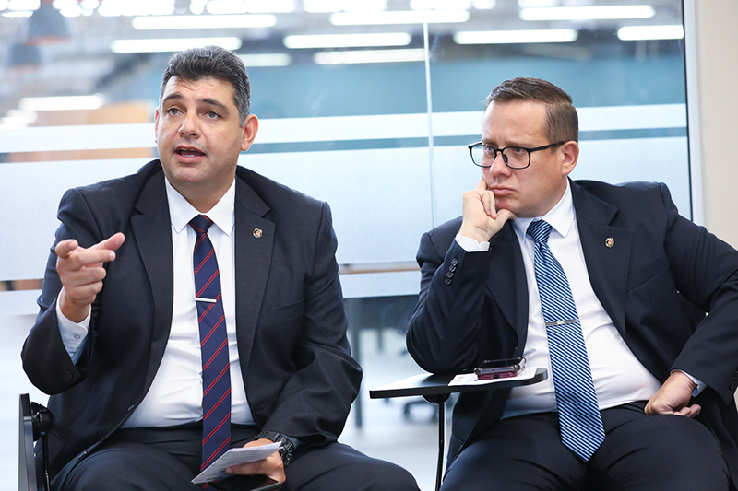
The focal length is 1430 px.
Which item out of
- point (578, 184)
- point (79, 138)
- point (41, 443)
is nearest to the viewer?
point (41, 443)

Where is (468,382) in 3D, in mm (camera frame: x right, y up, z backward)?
(260, -360, -3760)

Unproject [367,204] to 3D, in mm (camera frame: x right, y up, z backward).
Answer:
(-7, 195, -6898)

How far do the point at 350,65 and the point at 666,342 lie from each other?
2739mm

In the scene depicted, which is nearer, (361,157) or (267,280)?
(267,280)

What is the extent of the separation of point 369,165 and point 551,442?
9.44 ft

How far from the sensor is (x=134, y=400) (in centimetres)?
402

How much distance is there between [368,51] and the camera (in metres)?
6.89

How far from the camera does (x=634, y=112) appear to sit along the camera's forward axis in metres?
7.17

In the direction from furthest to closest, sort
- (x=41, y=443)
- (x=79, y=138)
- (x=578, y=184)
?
(x=79, y=138)
(x=578, y=184)
(x=41, y=443)

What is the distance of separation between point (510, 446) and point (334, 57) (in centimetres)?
312

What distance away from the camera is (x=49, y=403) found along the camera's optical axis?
4316 millimetres

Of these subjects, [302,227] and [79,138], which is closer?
[302,227]

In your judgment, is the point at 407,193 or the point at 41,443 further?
the point at 407,193

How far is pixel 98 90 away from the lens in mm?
6547

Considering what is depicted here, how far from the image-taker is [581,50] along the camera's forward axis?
23.4ft

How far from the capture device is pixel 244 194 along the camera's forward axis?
15.3 ft

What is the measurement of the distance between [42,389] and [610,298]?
1.80 meters

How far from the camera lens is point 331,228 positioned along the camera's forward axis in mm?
4781

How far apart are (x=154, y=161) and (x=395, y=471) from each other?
1.47 metres

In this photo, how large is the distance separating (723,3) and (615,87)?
0.66 meters

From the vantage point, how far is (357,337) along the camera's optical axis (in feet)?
23.1

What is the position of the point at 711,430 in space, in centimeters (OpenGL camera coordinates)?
(105, -57, -439)
